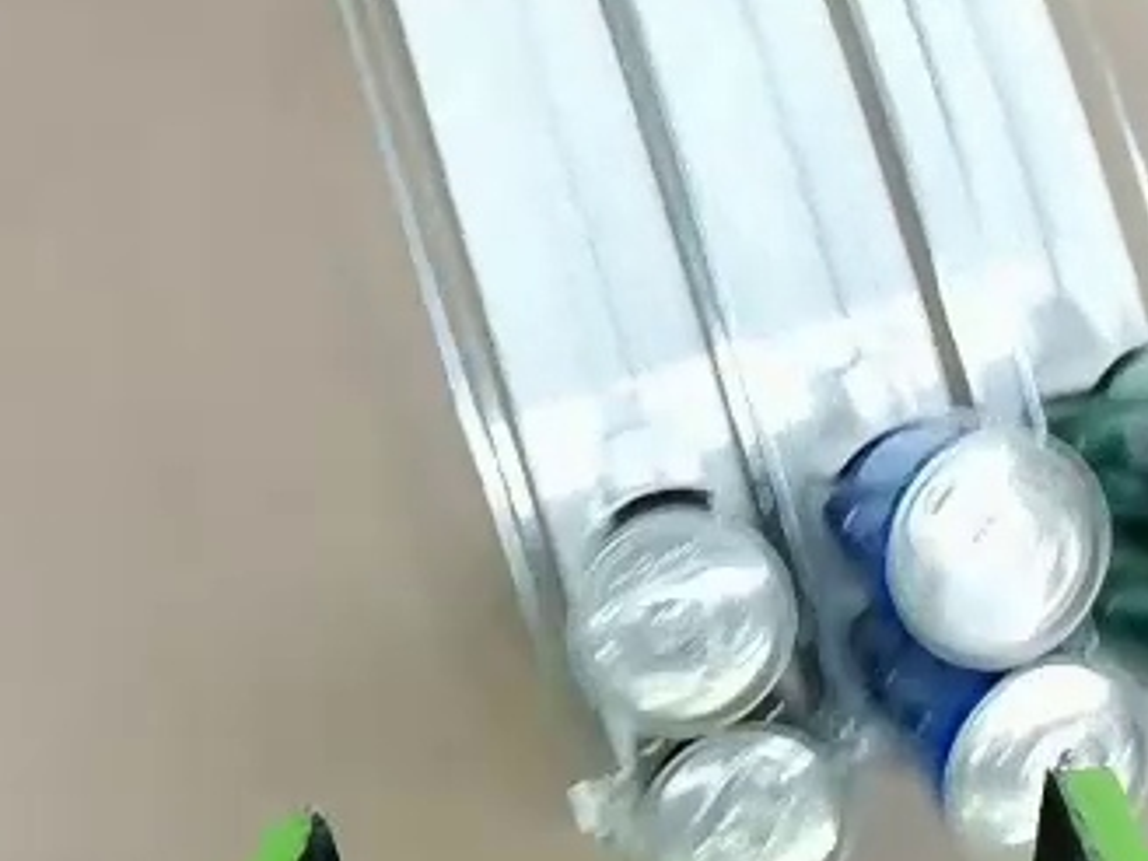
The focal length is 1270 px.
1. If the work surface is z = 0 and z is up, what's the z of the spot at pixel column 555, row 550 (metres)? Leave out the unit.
0.000
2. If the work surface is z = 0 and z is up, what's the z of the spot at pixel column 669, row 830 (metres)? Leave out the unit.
0.125
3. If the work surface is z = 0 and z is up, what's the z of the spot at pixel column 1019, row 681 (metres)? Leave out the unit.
0.142
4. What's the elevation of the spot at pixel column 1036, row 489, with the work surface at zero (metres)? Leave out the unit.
0.142
